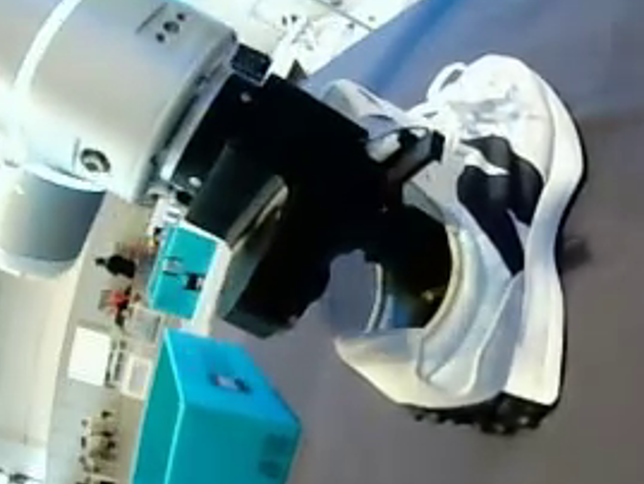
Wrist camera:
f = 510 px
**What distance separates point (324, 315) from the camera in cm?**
~59.1 cm

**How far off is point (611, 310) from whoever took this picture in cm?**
~24.7 cm

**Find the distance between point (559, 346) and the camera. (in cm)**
~26.2 cm

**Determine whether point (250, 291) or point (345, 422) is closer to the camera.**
point (250, 291)

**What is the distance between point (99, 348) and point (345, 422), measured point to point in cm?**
~788.6 cm

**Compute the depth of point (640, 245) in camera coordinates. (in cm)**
~24.5 cm

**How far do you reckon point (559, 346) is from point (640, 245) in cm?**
~7.6 cm

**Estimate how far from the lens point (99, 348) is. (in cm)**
~735.4 cm

